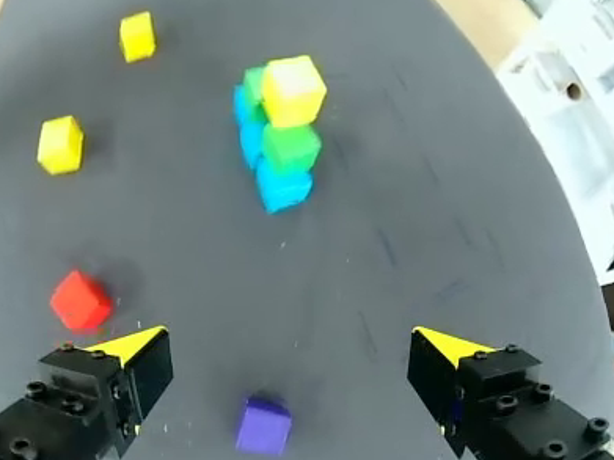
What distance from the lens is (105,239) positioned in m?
0.226

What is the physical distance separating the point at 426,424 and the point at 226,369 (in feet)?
0.555

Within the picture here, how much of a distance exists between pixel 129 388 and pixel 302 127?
0.614 feet

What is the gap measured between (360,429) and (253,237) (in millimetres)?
172

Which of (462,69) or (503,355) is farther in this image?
(462,69)

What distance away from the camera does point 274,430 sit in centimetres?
18.4

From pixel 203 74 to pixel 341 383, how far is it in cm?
30.0

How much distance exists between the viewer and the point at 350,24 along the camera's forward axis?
0.349 m

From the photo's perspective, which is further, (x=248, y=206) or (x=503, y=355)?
(x=248, y=206)

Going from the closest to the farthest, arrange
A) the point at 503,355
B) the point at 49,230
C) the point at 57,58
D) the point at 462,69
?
the point at 503,355, the point at 49,230, the point at 57,58, the point at 462,69

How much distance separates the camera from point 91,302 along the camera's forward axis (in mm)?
184

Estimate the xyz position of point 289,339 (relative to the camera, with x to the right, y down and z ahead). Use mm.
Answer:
(-12, 80, 233)

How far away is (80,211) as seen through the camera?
0.227 metres

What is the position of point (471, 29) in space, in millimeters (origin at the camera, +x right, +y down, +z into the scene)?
(1056, -1264, 1635)

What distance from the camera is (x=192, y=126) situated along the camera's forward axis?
268mm

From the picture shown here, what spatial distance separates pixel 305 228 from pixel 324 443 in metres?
0.170

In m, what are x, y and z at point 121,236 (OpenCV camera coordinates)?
(-0.143, 0.006, 0.229)

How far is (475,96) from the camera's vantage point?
35.6cm

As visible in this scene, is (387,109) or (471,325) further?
(387,109)

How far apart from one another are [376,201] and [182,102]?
0.642 ft

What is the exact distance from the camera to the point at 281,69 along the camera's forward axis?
7.60 inches

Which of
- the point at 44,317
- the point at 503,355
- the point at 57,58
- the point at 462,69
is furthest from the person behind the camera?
the point at 462,69

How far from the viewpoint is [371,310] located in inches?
9.93
